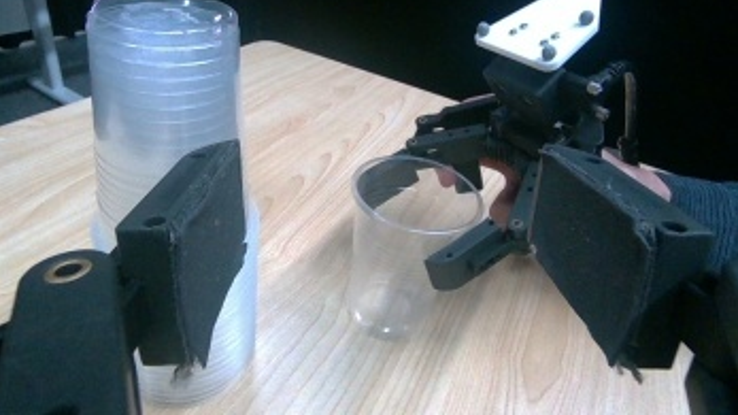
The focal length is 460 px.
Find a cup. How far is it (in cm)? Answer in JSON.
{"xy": [420, 205], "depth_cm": 27.8}
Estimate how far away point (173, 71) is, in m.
0.15
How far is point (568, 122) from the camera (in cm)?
25.4
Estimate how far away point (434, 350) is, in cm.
27.3
